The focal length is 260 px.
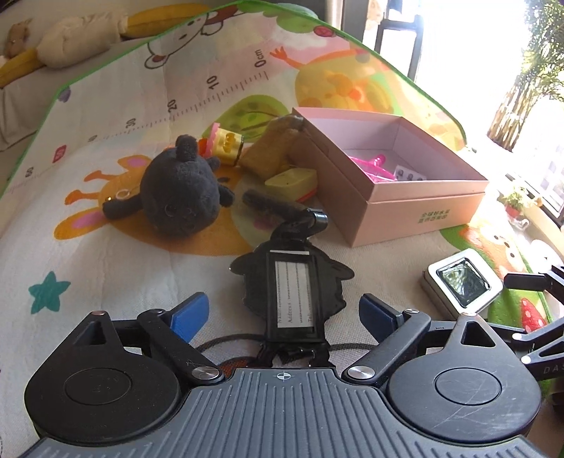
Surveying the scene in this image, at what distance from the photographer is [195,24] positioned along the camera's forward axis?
0.460 meters

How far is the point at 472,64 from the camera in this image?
5.092 ft

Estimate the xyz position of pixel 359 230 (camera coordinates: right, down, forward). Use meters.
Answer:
(0.066, -0.002, 0.219)

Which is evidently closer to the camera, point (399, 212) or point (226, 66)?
point (399, 212)

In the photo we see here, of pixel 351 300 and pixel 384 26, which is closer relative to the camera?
pixel 351 300

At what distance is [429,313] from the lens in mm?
184

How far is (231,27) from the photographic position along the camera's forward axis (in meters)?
0.441

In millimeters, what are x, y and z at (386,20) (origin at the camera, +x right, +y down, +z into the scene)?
(1218, -2486, 2161)

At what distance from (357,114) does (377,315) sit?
0.323 metres

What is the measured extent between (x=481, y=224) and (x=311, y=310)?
0.982 feet

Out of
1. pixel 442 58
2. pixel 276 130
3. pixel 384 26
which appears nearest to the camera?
pixel 276 130

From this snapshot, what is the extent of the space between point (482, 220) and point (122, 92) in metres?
0.751

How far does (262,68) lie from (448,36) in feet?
8.459

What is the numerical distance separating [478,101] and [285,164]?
2.507 m

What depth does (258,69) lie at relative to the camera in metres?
0.432

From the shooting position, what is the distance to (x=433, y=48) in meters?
1.863

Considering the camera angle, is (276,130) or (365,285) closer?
(365,285)

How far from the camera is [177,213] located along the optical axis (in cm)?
18.8

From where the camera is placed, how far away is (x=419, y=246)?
24.3 centimetres

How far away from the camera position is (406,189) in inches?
8.04

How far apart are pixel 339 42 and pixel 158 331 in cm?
56.5

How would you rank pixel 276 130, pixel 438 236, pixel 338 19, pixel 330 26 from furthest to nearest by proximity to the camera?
pixel 338 19
pixel 330 26
pixel 276 130
pixel 438 236

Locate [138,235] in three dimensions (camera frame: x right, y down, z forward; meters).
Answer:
(-0.131, 0.003, 0.216)
